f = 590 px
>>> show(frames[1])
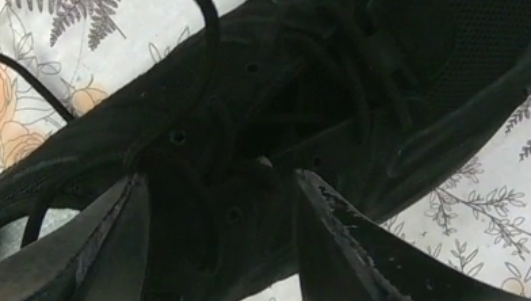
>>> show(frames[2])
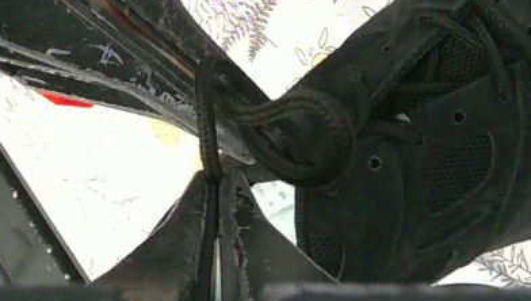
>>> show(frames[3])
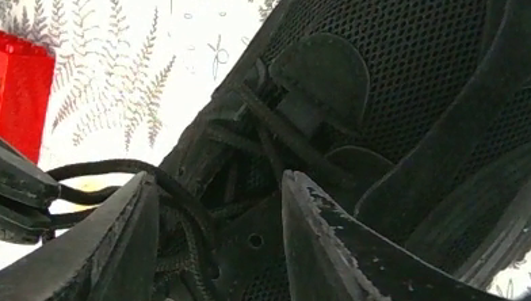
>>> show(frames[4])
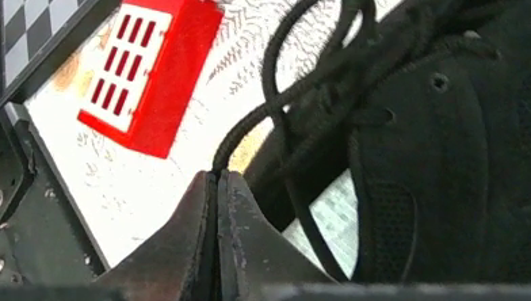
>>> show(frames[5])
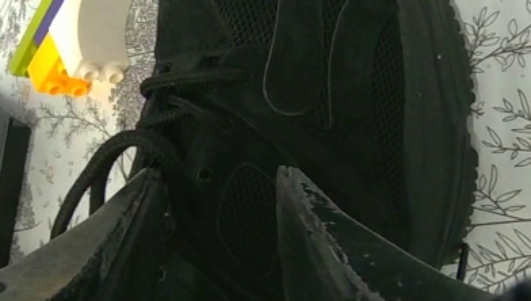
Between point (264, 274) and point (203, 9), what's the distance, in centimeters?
8.2 cm
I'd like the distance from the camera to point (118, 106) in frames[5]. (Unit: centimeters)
32.8 cm
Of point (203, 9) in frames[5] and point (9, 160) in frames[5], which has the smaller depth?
point (203, 9) in frames[5]
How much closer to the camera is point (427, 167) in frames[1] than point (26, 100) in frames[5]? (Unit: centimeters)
21.4 cm
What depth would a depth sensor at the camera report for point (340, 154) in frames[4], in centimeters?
17.0 cm
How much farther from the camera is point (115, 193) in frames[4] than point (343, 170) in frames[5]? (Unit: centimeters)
21.4 cm
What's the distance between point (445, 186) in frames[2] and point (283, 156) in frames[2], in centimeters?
6.1 cm
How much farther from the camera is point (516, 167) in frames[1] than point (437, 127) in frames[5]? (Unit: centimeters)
7.0 cm
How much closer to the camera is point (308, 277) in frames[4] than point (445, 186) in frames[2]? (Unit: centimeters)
10.9 cm
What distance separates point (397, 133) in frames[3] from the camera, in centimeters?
15.4 cm
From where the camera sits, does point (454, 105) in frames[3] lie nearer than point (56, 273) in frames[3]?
no
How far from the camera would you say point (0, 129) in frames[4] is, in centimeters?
49.1 cm
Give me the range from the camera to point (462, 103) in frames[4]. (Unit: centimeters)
14.9 cm
